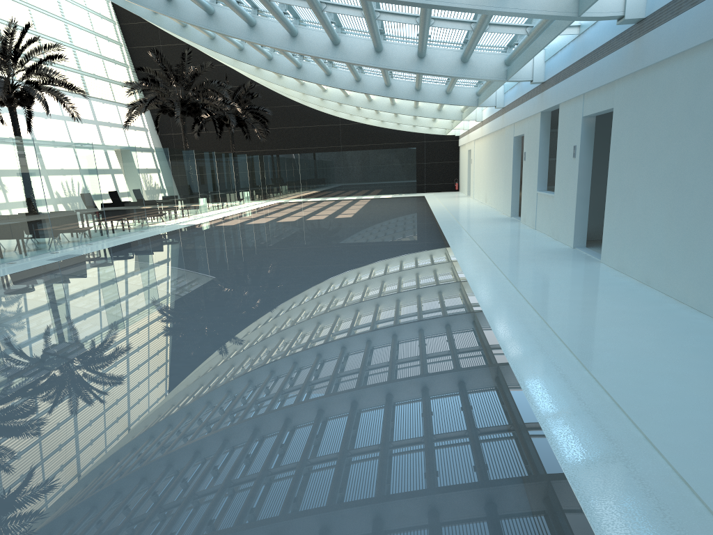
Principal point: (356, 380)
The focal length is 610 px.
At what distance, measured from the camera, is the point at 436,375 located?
4953mm

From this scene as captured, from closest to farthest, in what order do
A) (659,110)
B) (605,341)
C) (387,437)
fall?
(387,437), (605,341), (659,110)

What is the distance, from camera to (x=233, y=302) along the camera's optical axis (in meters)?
8.20

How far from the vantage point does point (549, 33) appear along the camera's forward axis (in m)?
9.29

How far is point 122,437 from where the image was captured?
4.05 meters

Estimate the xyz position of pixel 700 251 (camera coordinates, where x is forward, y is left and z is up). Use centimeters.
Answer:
(634, -359, 135)

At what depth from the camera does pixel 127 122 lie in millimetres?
26465

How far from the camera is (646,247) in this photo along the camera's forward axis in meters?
7.79

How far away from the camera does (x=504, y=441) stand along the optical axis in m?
3.73

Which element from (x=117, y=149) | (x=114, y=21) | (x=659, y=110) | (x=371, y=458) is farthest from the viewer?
(x=114, y=21)

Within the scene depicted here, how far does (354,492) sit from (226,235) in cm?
1545

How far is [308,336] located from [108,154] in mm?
14804

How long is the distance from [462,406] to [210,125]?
1511 inches

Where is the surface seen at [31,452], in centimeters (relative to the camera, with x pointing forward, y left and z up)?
(390, 209, -46)

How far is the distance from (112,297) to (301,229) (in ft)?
32.7

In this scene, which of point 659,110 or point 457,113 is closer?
point 659,110

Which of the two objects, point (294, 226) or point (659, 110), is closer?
point (659, 110)

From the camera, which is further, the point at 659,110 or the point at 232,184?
the point at 232,184

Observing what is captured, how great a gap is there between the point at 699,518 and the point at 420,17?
9773 mm

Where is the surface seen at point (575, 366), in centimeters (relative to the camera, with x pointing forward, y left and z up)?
(494, -178, 12)

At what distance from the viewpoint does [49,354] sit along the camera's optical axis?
6.12m

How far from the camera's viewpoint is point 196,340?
251 inches

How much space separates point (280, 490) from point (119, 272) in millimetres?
9436
